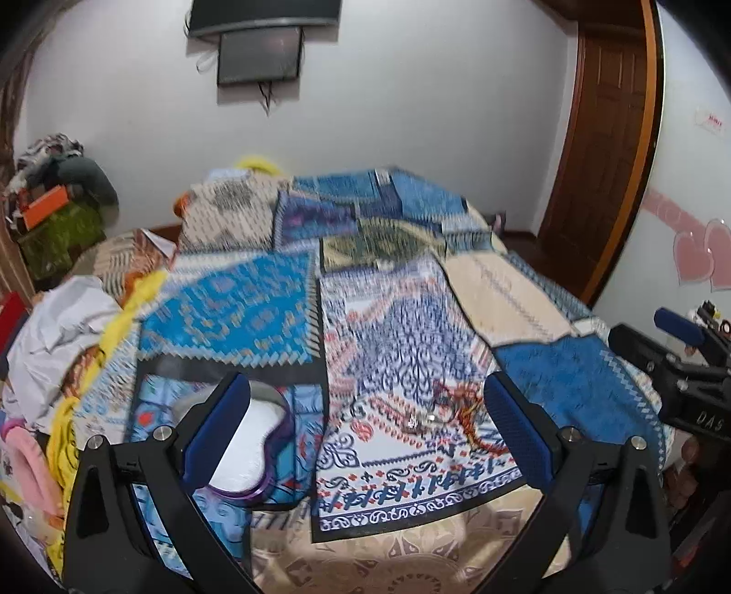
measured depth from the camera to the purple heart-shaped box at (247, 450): 7 inches.
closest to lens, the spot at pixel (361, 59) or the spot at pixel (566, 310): The spot at pixel (566, 310).
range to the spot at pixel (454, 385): 8 inches.
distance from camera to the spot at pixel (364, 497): 5 inches.
